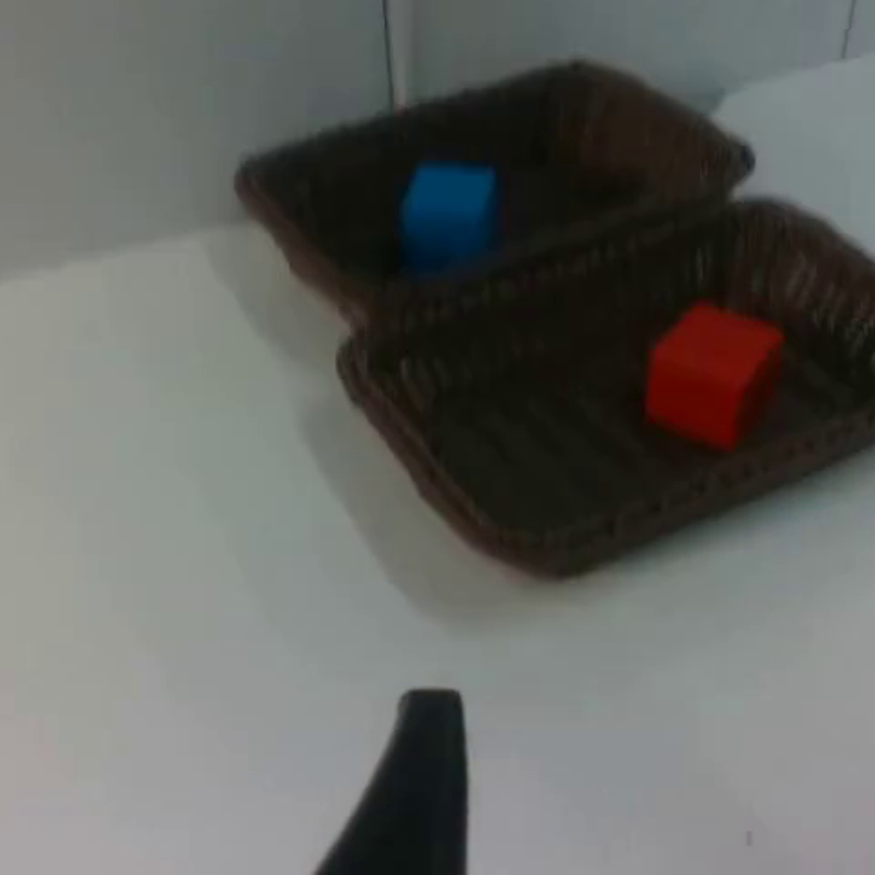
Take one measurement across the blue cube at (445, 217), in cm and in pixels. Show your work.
Real size ≈ 5.6 cm
Endpoints: (401, 217), (494, 217)
Size in pixels = 494 − 401 = 93 px
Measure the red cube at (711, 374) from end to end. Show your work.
Real size ≈ 6.6 cm
Endpoints: (689, 435), (734, 314)
Size in pixels = √((734 − 689)² + (435 − 314)²) = 129 px
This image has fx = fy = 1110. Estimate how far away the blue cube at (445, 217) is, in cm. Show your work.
Distance from the camera = focal length × real size ÷ size in pixels = 1110 × 5.6 ÷ 93 = 66.8 cm
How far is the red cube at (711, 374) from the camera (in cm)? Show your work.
Distance from the camera = focal length × real size ÷ size in pixels = 1110 × 6.6 ÷ 129 = 56.8 cm
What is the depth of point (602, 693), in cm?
49.1
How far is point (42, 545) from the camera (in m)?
0.57
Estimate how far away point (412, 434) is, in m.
0.53
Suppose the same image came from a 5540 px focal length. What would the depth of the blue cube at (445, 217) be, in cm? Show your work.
Distance from the camera = focal length × real size ÷ size in pixels = 5540 × 5.6 ÷ 93 = 333.6 cm
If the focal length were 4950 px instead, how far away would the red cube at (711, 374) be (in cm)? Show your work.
Distance from the camera = focal length × real size ÷ size in pixels = 4950 × 6.6 ÷ 129 = 253.3 cm
